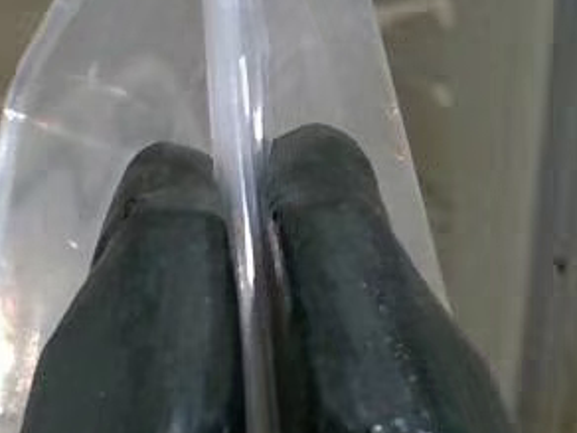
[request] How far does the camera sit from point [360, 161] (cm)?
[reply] Close to 8.7 centimeters.
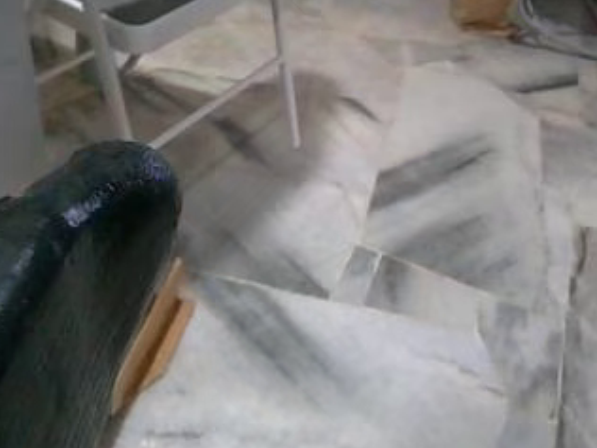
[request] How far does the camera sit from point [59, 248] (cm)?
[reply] Close to 7.3 centimeters.
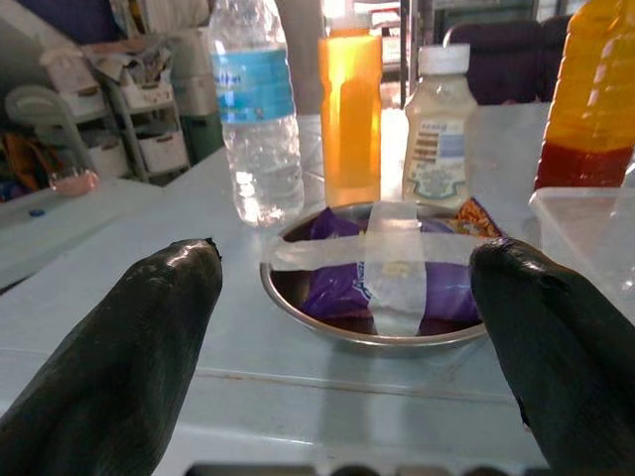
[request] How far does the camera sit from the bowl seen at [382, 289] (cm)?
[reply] Close to 22.4 centimeters.
